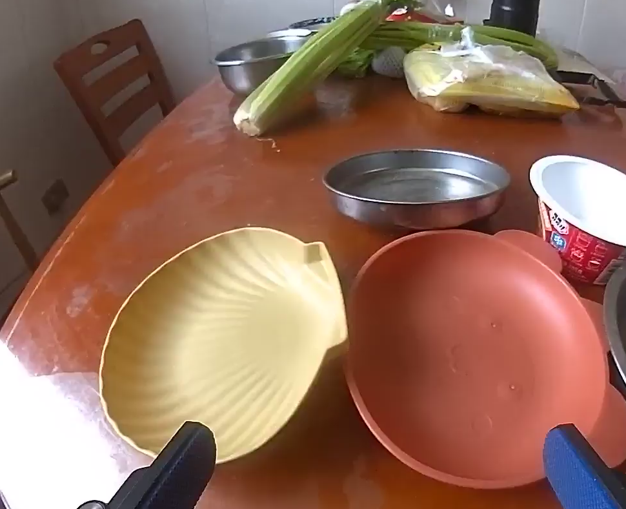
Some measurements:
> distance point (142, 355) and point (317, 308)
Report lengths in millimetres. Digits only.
108
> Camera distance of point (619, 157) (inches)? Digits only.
14
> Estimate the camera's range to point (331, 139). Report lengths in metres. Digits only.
0.41
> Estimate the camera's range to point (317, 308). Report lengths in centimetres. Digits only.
22
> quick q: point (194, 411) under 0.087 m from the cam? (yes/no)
No.
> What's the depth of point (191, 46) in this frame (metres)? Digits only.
1.15
